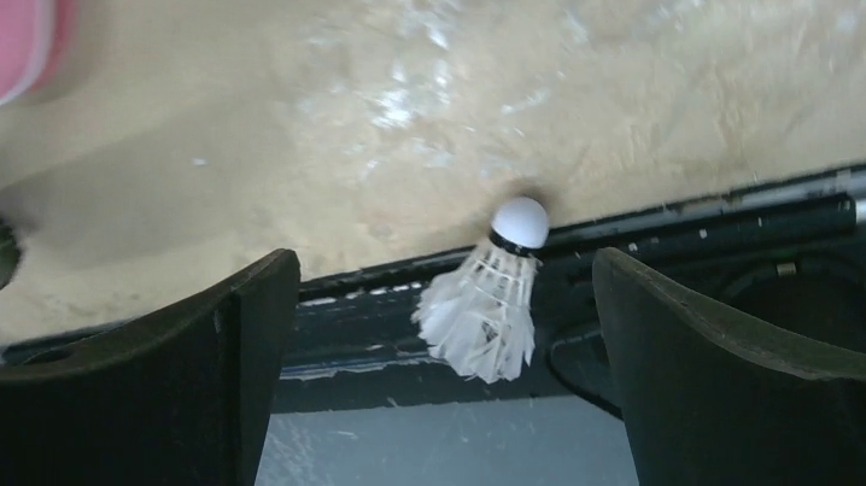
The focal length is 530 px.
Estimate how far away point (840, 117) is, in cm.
20.5
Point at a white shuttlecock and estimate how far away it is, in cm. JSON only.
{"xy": [472, 314], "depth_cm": 24.6}
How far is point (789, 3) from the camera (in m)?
0.185
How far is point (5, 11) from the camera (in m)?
0.238
